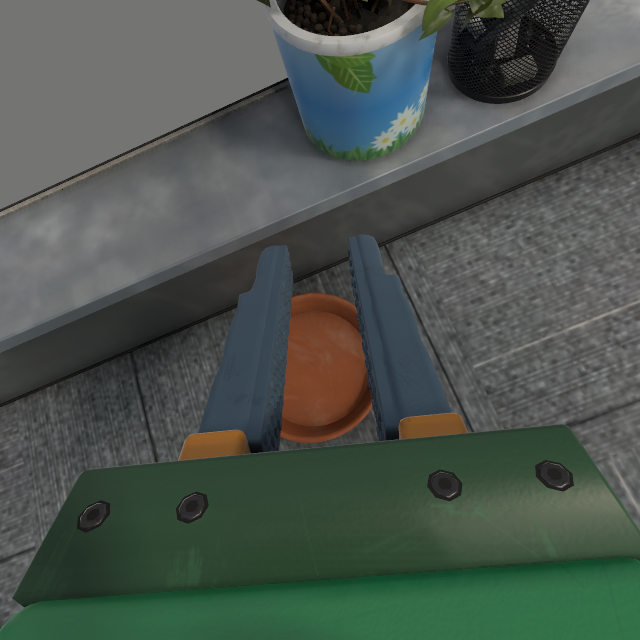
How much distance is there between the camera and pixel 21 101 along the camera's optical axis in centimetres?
28.5

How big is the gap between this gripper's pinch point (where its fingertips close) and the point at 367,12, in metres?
0.18

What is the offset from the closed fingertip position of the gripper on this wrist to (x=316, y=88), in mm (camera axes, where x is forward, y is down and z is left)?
(85, -123, 2)

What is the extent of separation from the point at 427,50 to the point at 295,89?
9.0 cm

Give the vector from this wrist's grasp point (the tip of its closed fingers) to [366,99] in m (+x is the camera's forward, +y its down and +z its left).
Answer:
(0.085, -0.116, -0.030)

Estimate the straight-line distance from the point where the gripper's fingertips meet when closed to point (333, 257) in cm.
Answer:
26.2

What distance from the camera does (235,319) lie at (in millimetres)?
118

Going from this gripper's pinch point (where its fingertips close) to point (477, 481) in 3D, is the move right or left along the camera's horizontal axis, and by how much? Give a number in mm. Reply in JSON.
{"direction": "right", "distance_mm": 23}

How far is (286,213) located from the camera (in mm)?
317

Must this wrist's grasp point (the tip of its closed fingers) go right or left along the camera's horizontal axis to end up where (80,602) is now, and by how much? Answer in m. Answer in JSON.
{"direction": "left", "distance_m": 0.030}

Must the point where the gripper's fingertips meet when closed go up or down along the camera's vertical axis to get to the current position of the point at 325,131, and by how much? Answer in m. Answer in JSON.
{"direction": "up", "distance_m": 0.114}

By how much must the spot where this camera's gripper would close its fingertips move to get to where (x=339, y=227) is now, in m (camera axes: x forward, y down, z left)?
(0.202, -0.061, -0.019)

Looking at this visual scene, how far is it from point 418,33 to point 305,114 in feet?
0.32

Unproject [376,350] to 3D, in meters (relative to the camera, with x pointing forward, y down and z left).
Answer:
(0.099, 0.008, -0.014)

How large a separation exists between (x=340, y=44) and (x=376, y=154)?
0.10 m

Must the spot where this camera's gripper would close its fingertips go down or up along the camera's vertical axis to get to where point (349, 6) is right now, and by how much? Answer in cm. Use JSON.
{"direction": "up", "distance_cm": 16.3}

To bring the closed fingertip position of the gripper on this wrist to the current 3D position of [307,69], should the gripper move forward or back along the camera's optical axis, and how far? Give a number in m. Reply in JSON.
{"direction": "forward", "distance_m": 0.073}

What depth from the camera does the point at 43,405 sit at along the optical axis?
1.503ft

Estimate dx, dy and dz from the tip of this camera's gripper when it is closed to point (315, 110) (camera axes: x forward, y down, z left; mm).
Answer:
(108, -121, 3)

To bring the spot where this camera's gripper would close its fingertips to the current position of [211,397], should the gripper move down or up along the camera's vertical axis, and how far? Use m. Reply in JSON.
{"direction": "down", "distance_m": 0.044}
